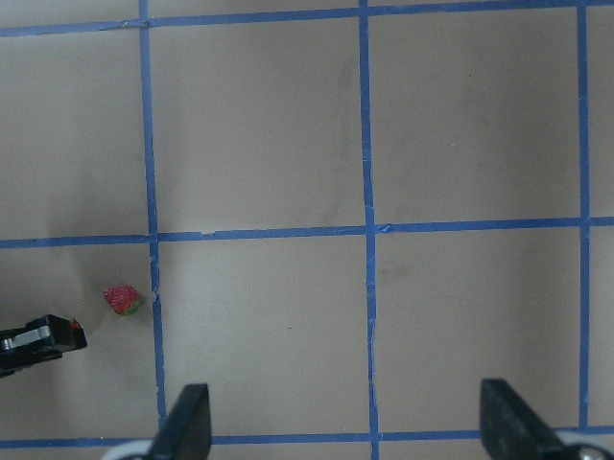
(1) tool tip to the strawberry, distance please
A) 256 mm
B) 381 mm
Solution: B)
